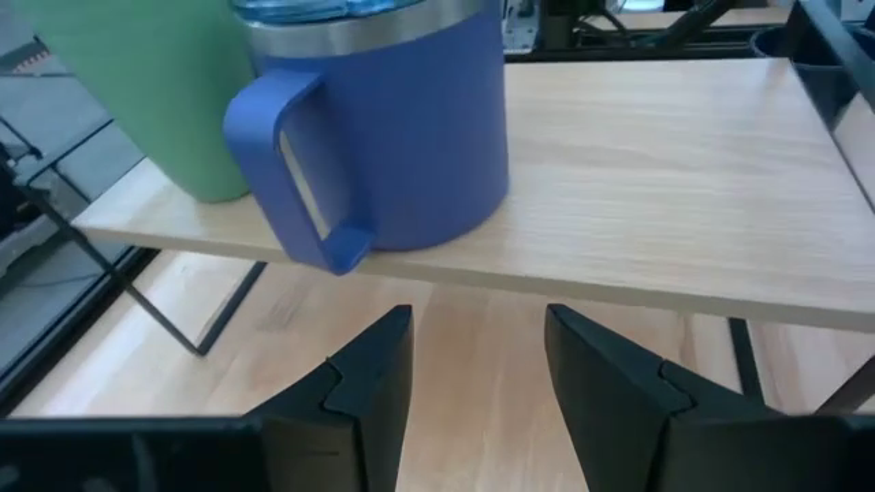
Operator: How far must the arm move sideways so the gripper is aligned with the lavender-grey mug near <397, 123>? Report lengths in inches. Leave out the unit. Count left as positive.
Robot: +1
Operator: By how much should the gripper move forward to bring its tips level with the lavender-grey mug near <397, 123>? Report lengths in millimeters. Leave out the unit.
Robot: 65
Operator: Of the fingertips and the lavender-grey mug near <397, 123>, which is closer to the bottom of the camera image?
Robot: the fingertips
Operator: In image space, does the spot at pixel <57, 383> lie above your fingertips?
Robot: no
